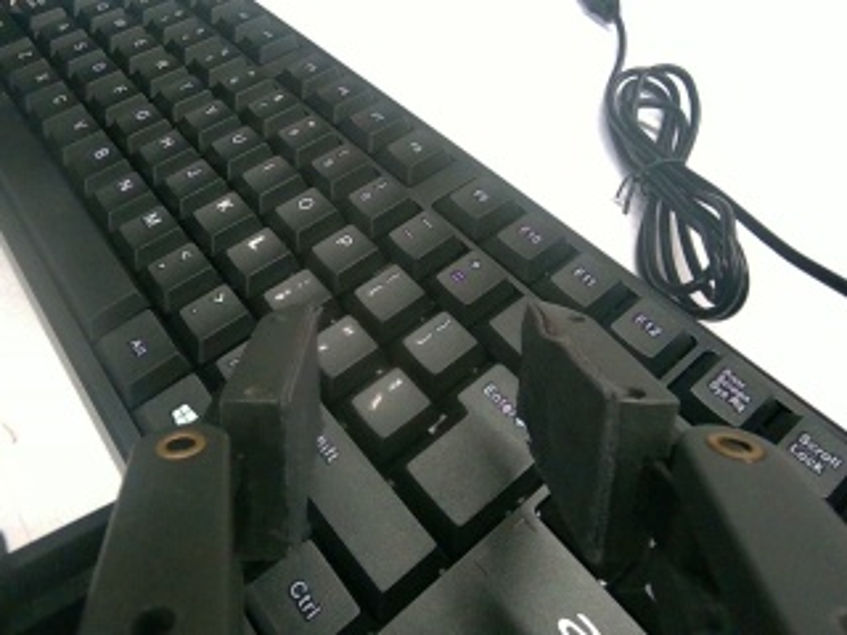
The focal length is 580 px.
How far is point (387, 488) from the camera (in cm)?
11.9
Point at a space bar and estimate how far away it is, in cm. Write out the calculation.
Pixel: (104, 297)
Endpoints: (28, 232), (77, 200)
Size in pixels = √((77 - 28)² + (232 - 200)²) = 59 px
Real size ≈ 1.6 cm
Distance = focal length · real size / size in pixels = 580 · 1.6 / 59 = 15.7 cm
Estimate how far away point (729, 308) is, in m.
0.148
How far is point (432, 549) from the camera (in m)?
0.112
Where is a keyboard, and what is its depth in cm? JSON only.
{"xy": [215, 186], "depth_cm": 17.1}
